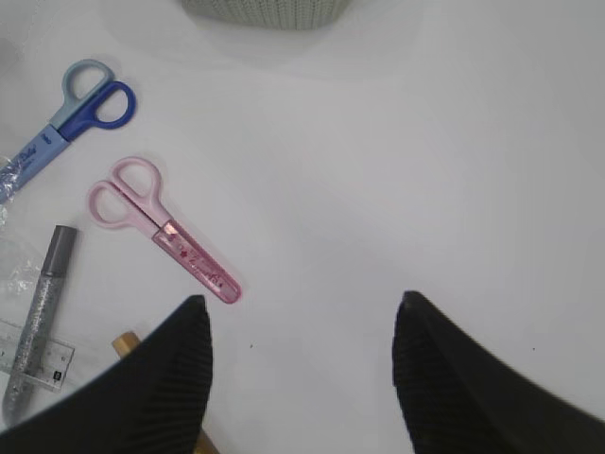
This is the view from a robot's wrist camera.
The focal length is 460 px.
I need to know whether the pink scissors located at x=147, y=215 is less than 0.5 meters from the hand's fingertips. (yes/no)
yes
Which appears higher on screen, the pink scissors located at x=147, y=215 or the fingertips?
the pink scissors located at x=147, y=215
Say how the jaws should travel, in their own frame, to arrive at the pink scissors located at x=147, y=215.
left by 0.099 meters / down by 0.060 meters / forward by 0.185 meters
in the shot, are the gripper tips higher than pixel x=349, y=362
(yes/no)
yes
